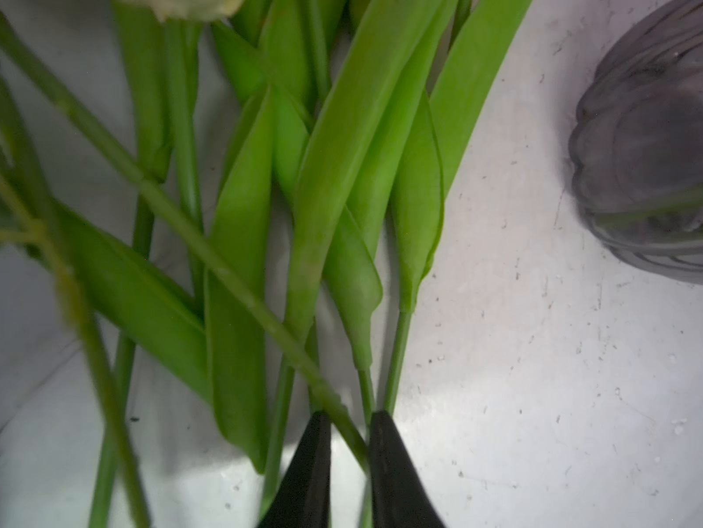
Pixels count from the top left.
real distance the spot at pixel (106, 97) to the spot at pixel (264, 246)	0.065 m
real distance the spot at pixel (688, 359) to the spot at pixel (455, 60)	0.184 m
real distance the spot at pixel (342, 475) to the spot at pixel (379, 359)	0.044 m
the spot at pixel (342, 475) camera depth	0.114 m
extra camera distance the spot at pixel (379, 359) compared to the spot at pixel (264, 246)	0.027 m
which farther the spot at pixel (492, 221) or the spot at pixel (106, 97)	The spot at pixel (492, 221)
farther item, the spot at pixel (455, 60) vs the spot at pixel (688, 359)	The spot at pixel (688, 359)
